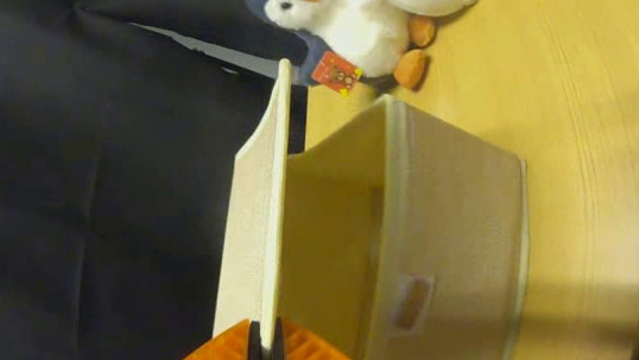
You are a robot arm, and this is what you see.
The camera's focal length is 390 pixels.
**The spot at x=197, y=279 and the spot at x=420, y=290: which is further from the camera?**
the spot at x=197, y=279

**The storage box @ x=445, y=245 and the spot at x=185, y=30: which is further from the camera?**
the spot at x=185, y=30

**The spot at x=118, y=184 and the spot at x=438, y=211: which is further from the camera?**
the spot at x=118, y=184

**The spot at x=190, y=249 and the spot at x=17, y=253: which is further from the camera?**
the spot at x=190, y=249

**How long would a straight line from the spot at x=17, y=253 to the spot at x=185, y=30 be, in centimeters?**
74.4 cm

